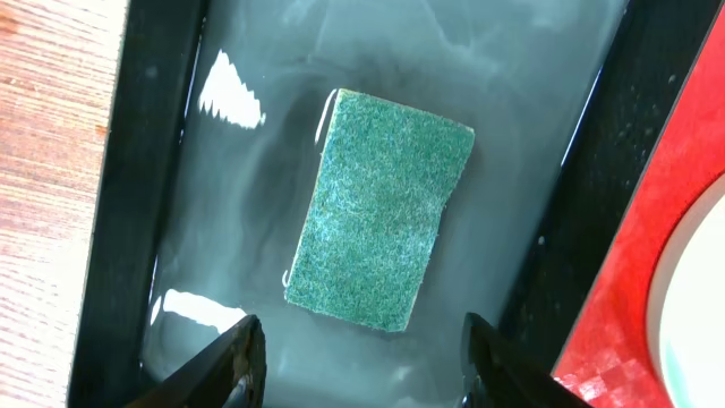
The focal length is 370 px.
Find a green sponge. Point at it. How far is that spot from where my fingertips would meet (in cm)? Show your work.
Where the fingertips would meet: pixel (360, 335), depth ≈ 9.5 cm
Green sponge: pixel (397, 152), depth ≈ 13.8 cm
Ahead = object depth − fingertip depth = 13.8 − 9.5 = 4.3 cm
Right of the fingertips ≈ 1.3 cm
Down from the fingertips ≈ -5.3 cm
Total distance = √(ahead² + right² + down²) = √(4.3² + 1.3² + (-5.3)²) = 6.9 cm
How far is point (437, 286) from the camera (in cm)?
17.9
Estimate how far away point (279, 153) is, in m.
0.17
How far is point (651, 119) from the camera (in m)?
0.13
